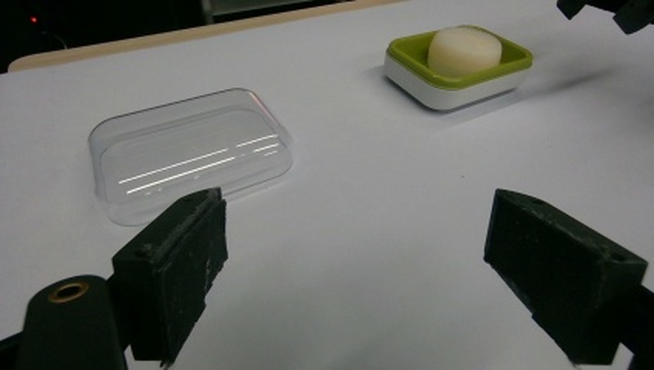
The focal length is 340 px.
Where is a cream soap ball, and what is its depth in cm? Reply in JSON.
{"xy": [465, 48], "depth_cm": 31.1}
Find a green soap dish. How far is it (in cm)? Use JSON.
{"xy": [443, 93], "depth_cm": 29.6}
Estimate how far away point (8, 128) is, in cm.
27.5
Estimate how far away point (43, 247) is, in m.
0.202
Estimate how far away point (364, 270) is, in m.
0.200
